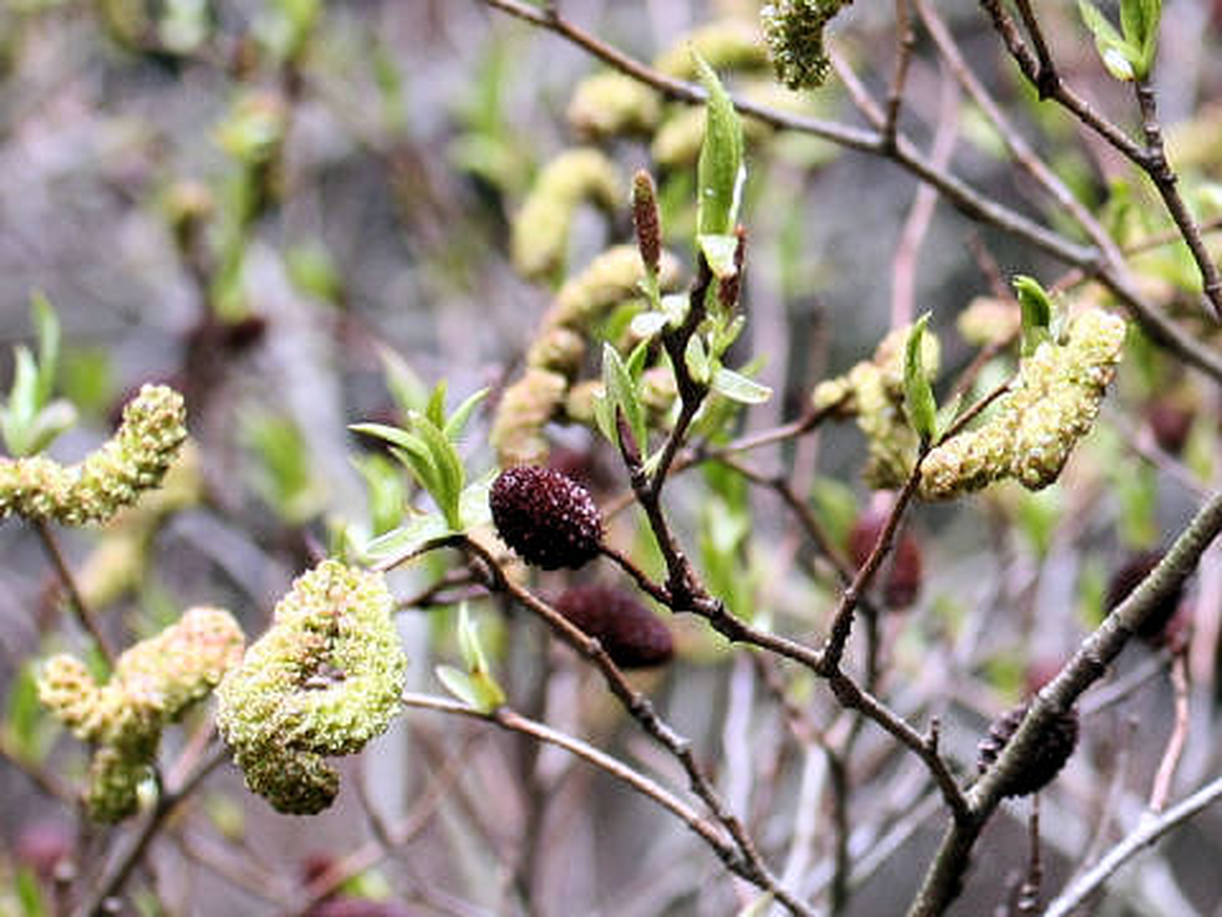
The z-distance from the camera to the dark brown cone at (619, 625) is 13.4 in.
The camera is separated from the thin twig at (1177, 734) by 13.5 in.
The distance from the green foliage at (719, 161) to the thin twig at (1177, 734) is 4.9 in.
